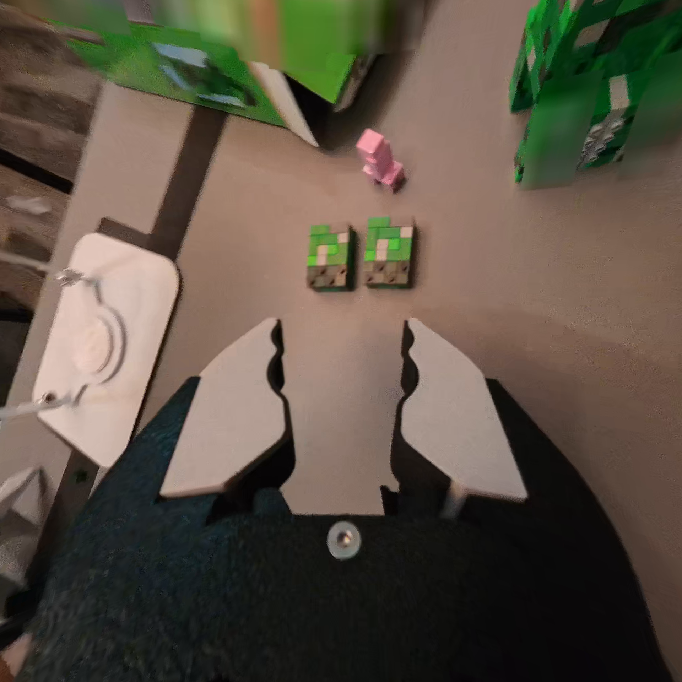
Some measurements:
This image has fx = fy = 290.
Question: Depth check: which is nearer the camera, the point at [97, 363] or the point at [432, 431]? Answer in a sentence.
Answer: The closer one is the point at [432, 431].

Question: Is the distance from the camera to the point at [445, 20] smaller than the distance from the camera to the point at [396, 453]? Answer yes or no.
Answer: No.

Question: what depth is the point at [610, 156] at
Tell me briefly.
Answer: Maybe 16.8 cm.

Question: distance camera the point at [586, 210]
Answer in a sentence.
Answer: The point at [586, 210] sits about 17.7 cm away.

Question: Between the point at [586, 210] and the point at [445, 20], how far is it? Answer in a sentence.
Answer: It's about 17.5 cm.

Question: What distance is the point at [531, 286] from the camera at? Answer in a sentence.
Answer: I'd estimate 18.5 cm.

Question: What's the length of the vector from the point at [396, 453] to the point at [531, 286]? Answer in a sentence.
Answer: I'd say 16.6 cm.

